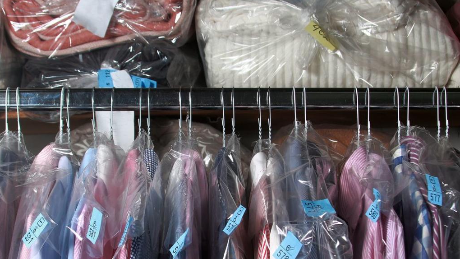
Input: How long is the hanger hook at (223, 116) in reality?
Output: 122mm
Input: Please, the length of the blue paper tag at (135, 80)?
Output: 135mm
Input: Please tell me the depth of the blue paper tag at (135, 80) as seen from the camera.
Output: 1331mm
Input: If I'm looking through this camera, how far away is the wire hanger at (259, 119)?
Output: 1148mm
